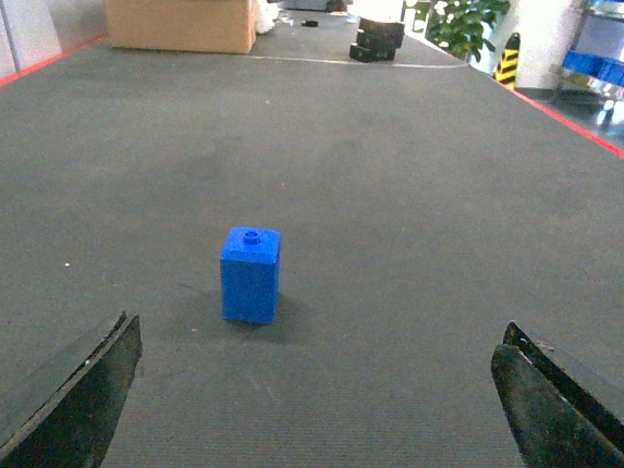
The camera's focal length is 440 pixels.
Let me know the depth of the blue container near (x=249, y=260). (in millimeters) Approximately 354 millimeters.
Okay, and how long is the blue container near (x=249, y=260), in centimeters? Approximately 8.3 centimeters.
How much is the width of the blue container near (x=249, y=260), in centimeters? Approximately 4.7 centimeters.
